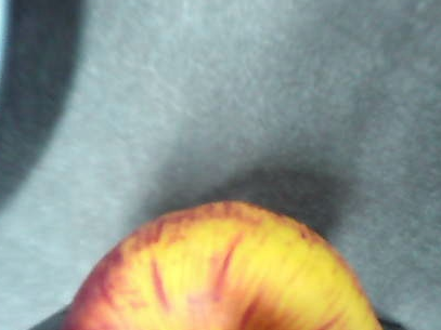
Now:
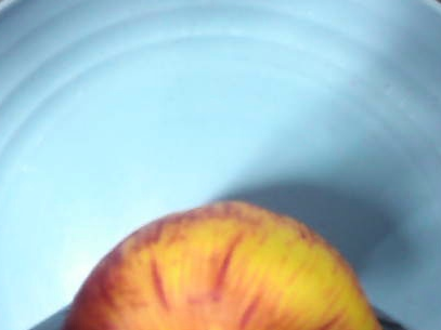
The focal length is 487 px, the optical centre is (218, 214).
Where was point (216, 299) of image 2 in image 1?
moved
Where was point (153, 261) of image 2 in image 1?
moved
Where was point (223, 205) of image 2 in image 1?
moved
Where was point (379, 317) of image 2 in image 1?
on the gripper
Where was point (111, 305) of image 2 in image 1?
moved
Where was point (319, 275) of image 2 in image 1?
moved
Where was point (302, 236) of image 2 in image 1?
moved
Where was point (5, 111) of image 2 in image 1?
out of view
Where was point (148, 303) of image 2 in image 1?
moved
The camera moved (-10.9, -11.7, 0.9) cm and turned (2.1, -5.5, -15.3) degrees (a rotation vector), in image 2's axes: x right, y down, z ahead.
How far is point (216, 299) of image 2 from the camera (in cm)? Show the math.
Match in image 1: it moved, so can't triangulate
Depth: about 8.3 cm
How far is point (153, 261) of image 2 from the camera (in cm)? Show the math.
Match in image 1: it moved, so can't triangulate
Depth: about 8.7 cm
